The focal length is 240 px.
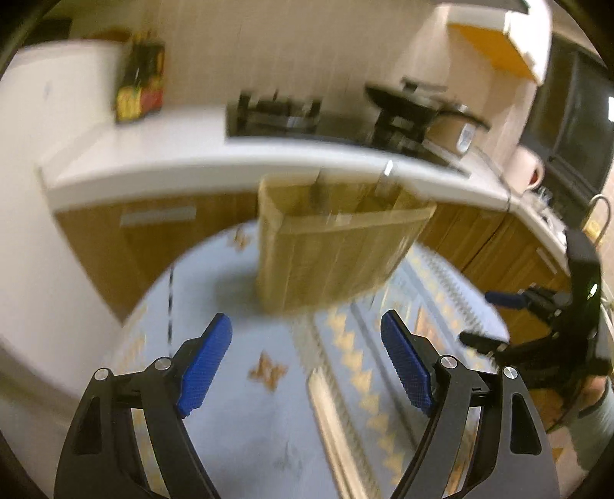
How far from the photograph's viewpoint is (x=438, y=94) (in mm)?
864

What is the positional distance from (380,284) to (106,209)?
453mm

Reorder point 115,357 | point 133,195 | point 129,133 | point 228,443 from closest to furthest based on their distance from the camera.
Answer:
point 228,443 → point 115,357 → point 133,195 → point 129,133

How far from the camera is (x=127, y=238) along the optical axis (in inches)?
13.25

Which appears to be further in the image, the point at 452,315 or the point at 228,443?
the point at 452,315

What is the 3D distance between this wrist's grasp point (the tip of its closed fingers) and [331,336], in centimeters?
15.8

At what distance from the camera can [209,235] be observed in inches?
15.57

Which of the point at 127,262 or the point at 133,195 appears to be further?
the point at 127,262

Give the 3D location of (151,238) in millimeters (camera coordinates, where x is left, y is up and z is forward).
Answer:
(279, 29, 356)

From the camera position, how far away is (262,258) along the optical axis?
24.1cm

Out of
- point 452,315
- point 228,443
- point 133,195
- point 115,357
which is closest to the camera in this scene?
point 228,443

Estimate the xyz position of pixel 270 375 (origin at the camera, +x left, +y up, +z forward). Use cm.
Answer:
(3.9, -12.8, 22.7)

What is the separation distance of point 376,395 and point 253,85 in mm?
937

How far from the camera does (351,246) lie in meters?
0.216

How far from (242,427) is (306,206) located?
241mm

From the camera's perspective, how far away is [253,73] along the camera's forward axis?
64.5 cm

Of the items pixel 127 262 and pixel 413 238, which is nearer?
pixel 413 238

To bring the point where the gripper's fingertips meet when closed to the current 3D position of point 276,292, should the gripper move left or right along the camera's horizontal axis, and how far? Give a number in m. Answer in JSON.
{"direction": "left", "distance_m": 0.031}

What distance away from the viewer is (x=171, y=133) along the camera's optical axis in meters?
0.374

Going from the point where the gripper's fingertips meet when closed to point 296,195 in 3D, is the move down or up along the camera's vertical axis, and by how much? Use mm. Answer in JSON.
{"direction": "up", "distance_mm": 95}

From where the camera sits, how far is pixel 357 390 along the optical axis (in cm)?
22.7

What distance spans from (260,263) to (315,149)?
25.4cm

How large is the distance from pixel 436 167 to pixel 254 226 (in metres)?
0.510

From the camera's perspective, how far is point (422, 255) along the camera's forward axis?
41.2 centimetres

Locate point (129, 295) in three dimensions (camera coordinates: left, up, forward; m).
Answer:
(0.415, -0.096, 0.432)

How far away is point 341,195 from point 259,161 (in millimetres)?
141

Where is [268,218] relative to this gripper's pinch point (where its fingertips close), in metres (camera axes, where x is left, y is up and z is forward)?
(0.030, 0.063, 0.054)
